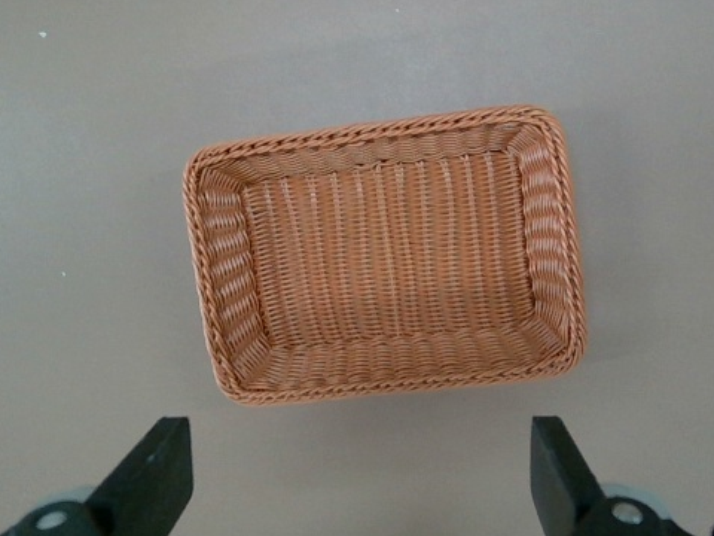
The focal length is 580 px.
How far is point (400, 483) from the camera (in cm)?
59.7
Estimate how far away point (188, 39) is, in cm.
57.1
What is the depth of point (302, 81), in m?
0.57
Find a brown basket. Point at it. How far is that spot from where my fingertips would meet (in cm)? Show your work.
Where the fingertips would meet: pixel (362, 430), depth ≈ 16.4 cm
Brown basket: pixel (380, 131), depth ≈ 50.7 cm
Forward = object depth - fingertip depth = 50.7 - 16.4 = 34.3 cm
Right of the fingertips ≈ -0.6 cm
Down from the fingertips ≈ -13.3 cm
Straight-line distance = √(forward² + right² + down²) = √(34.3² + (-0.6)² + (-13.3)²) = 36.8 cm
